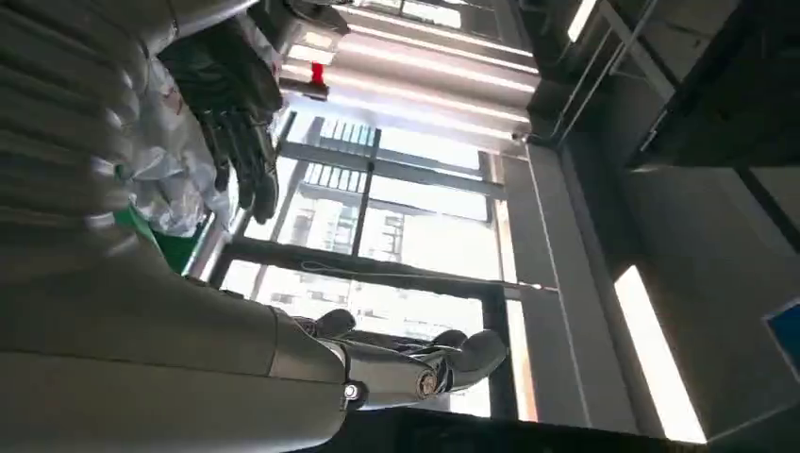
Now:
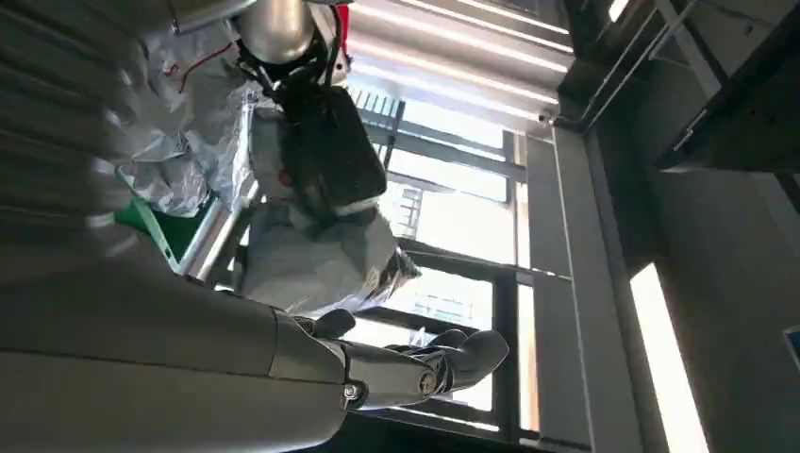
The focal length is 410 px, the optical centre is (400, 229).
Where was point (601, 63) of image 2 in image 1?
[566, 81]
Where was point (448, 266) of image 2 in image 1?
[436, 286]
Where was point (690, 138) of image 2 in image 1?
[654, 138]
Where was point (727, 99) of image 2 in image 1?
[686, 98]
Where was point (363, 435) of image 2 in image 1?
[376, 427]
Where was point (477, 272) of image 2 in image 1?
[465, 290]
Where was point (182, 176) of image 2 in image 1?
[181, 194]
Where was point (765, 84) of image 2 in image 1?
[715, 85]
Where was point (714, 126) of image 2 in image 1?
[675, 126]
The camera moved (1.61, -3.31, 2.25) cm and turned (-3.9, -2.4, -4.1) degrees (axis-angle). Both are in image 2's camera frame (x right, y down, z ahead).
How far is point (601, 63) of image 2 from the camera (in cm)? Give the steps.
Match in image 1: (566, 81)
Lens distortion: small
Without the rotation = (566, 81) rotated by (3.9, 2.4, 4.1) degrees = (603, 59)
Shift in y = 59 - 63 = -4 px, too small to triangulate
Depth ~ 358.1 cm
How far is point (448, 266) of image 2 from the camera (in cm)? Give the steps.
Match in image 1: (436, 286)
Lens distortion: small
Without the rotation = (436, 286) rotated by (3.9, 2.4, 4.1) degrees = (450, 261)
Shift in y = 261 - 266 = -5 px, too small to triangulate
Depth ~ 302.5 cm
